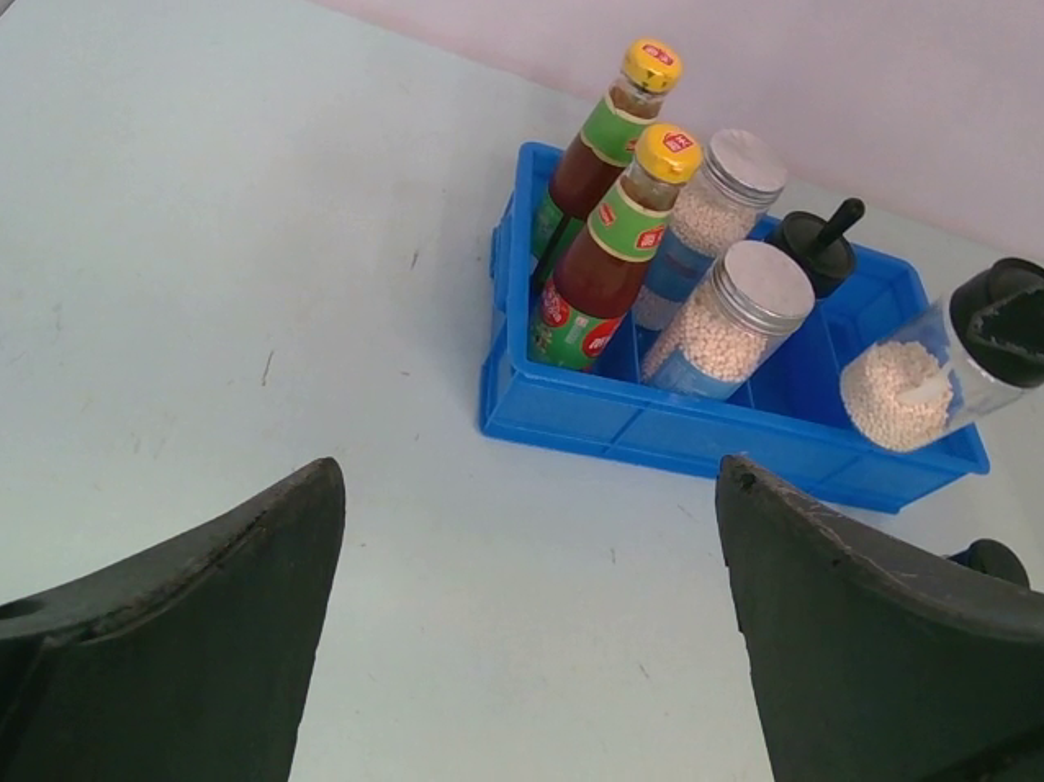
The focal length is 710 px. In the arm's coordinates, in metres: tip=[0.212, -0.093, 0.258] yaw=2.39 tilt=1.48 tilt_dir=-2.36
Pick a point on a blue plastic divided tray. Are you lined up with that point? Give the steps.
Blue plastic divided tray: at (593, 414)
Where the gripper would land if it went straight down: (358, 697)
Gap right in the picture ≈ 0.112 m
Gap up in the picture ≈ 0.158 m
Picture right, in the arm's axes = (cos(yaw), sin(yaw)) = (cos(2.39), sin(2.39)) = (-0.731, 0.683)
Picture up, in the arm's axes = (-sin(yaw), cos(yaw)) = (-0.683, -0.731)
Move = gap right * picture right + gap up * picture up = 0.112 * (-0.731, 0.683) + 0.158 * (-0.683, -0.731) = (-0.190, -0.039) m
Goal = tip + move = (0.212, -0.093) + (-0.190, -0.039) = (0.022, -0.132) m
Length of the move = sqrt((-0.190)^2 + (-0.039)^2) = 0.194 m
Lined up (within 0.02 m)? 0.194 >= 0.02, so no
